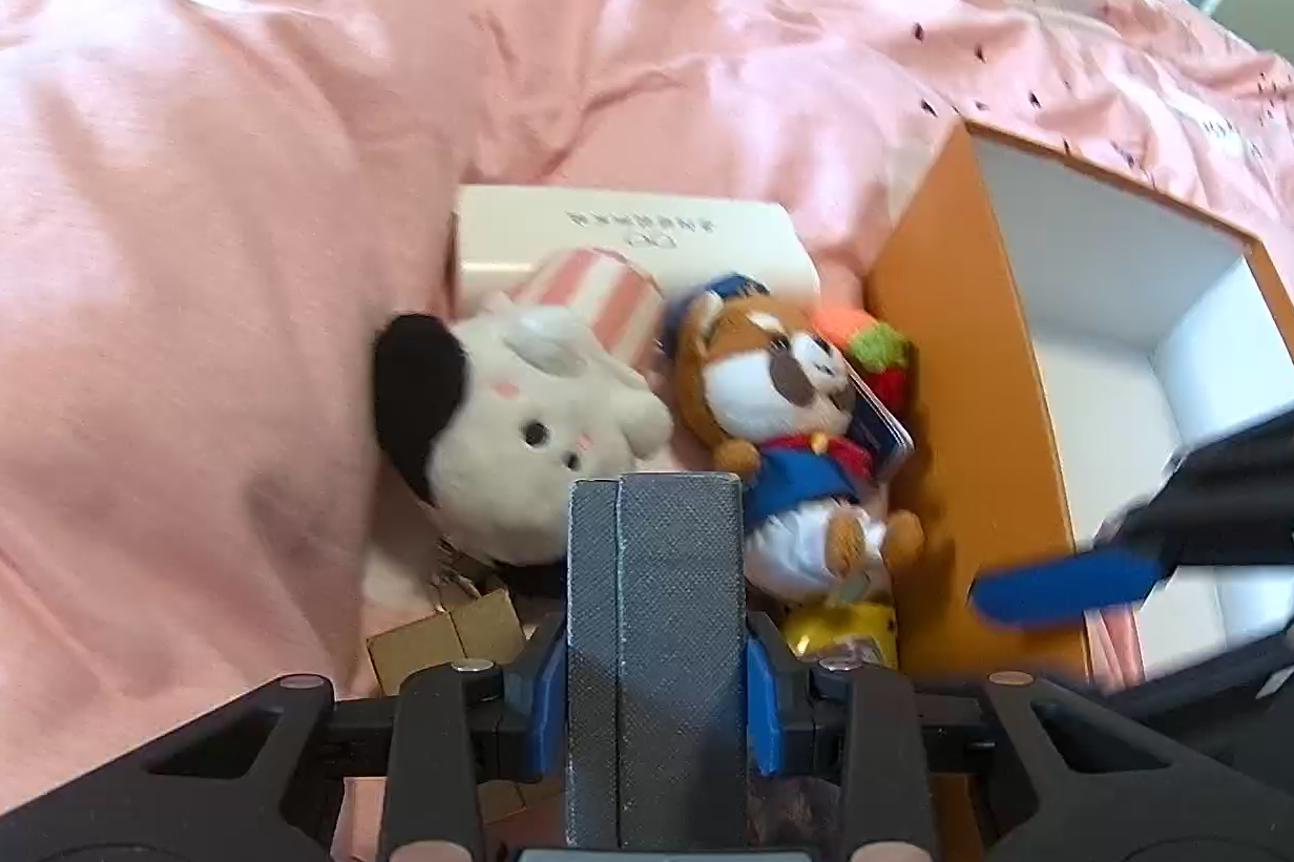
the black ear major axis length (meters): 0.053
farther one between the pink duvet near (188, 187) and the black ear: black ear
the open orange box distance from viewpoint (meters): 0.306
